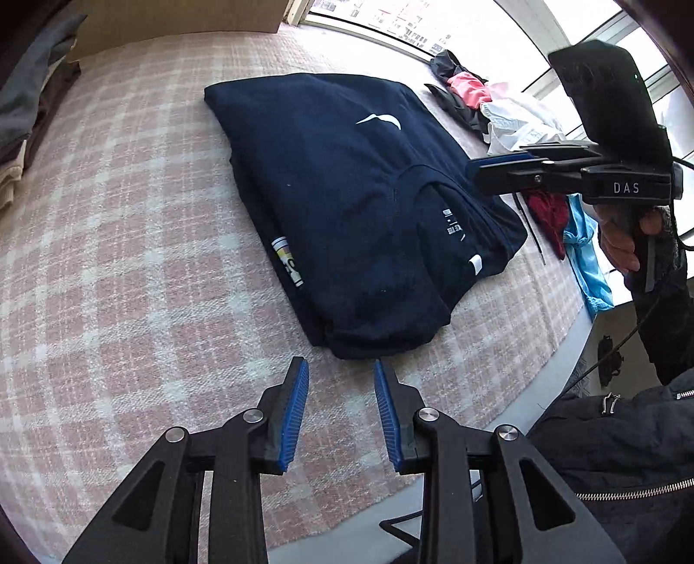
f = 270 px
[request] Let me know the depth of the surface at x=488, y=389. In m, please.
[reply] Roughly 0.201m from the viewpoint.
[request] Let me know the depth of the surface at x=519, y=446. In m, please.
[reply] Roughly 0.055m from the viewpoint.
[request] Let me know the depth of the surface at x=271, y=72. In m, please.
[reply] Roughly 0.213m from the viewpoint.
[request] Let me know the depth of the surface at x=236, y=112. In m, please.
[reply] Roughly 0.161m from the viewpoint.
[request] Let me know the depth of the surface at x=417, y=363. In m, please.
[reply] Roughly 0.178m from the viewpoint.
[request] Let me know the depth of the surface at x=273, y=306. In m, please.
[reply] Roughly 0.150m from the viewpoint.
